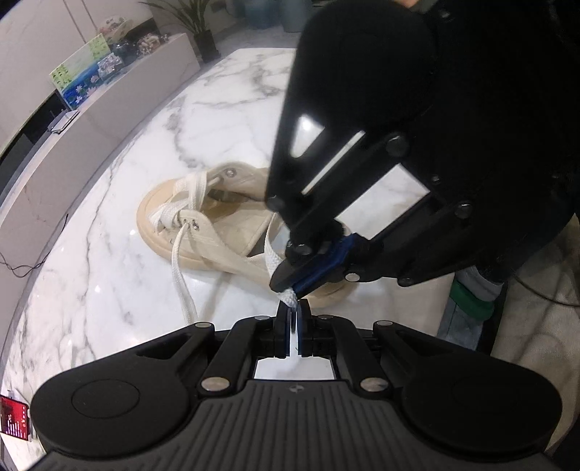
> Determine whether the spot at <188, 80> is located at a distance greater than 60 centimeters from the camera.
yep
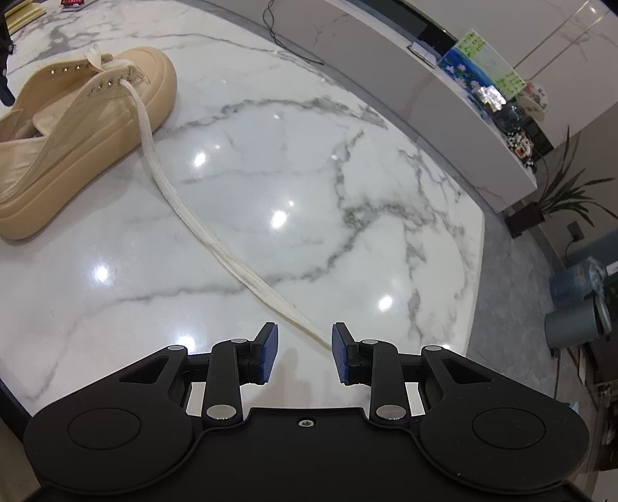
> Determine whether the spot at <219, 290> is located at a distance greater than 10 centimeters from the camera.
yep
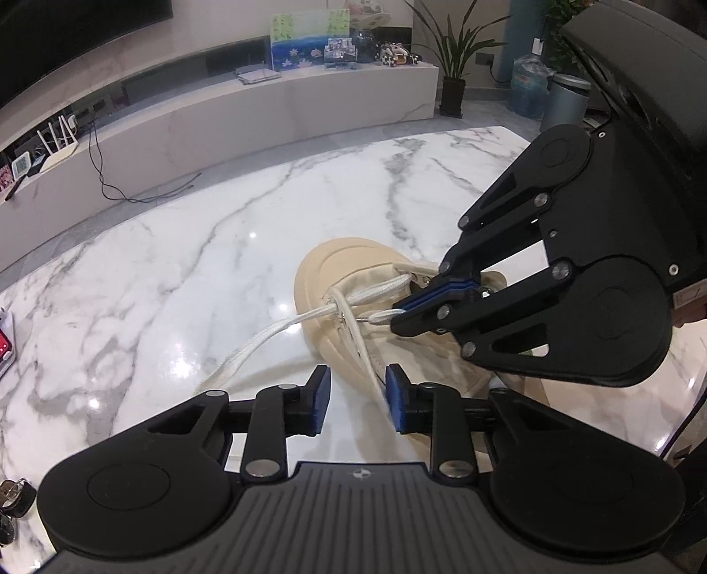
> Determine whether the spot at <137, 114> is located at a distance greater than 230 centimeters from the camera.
nope
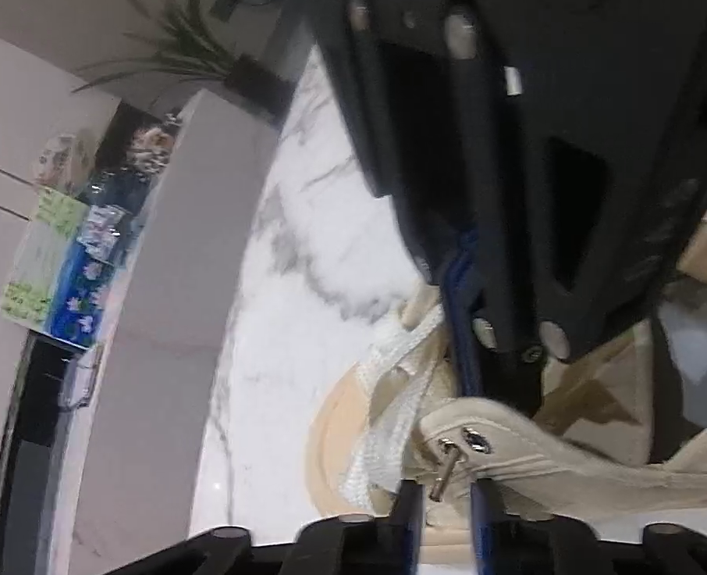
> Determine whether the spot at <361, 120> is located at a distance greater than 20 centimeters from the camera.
nope
